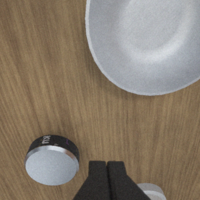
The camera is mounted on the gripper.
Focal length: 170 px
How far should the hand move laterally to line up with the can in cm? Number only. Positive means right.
-6.4

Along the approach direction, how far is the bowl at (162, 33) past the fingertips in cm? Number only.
14.2

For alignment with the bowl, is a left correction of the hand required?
no

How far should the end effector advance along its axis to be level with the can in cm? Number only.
10.4

